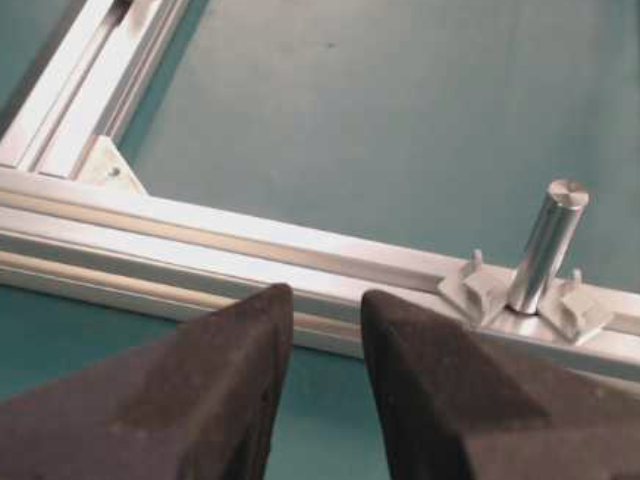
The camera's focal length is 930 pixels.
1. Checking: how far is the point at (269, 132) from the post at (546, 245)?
15.4 centimetres.
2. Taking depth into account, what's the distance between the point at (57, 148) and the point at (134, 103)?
5.9 centimetres.
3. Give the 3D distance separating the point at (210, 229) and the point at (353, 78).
13.8 centimetres.
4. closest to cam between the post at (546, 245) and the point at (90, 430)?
The point at (90, 430).
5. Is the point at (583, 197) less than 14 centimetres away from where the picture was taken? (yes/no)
No.
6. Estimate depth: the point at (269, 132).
39.9 centimetres.
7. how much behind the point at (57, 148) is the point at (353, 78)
8.7 centimetres.
